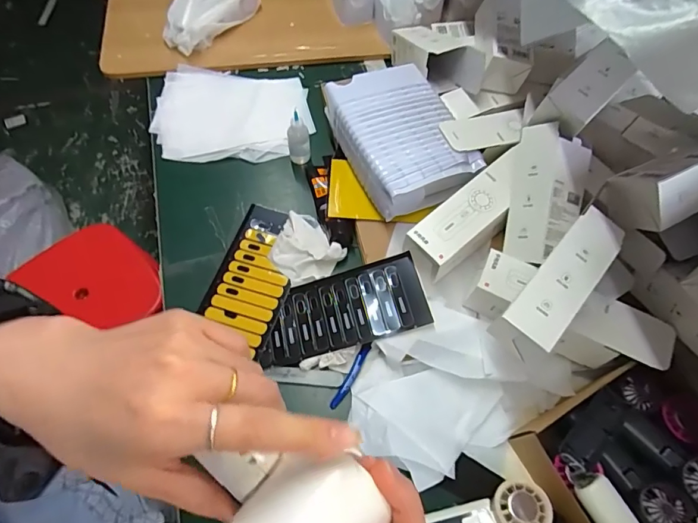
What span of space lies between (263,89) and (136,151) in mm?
1032

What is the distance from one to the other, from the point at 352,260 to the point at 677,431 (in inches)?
18.35

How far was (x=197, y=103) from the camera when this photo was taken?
78.6cm

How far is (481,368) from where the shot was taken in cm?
56.2

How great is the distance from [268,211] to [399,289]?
9.67 inches

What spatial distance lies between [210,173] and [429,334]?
1.452ft

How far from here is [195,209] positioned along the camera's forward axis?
73.7cm

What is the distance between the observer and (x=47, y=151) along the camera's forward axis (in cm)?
155.3

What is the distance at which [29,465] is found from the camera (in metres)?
0.220

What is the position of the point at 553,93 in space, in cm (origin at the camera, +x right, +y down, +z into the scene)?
(26.2, -21.6, 56.9)

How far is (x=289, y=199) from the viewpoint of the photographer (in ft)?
2.425

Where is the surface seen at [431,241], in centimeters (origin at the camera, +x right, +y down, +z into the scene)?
(10.9, -2.6, 58.7)

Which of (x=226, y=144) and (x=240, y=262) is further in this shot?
(x=226, y=144)

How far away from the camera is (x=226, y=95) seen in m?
0.794

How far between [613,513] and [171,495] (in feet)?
1.528

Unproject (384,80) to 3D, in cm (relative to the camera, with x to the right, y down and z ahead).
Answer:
(5.7, -28.7, 70.3)

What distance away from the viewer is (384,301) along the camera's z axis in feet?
1.995

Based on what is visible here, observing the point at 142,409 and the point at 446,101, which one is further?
the point at 446,101

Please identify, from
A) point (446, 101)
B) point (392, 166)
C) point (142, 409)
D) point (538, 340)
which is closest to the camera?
point (142, 409)

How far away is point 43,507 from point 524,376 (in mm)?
508

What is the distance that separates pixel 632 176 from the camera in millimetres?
531

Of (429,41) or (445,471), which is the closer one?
(445,471)

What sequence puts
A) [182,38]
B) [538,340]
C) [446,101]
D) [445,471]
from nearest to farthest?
[538,340] < [445,471] < [446,101] < [182,38]
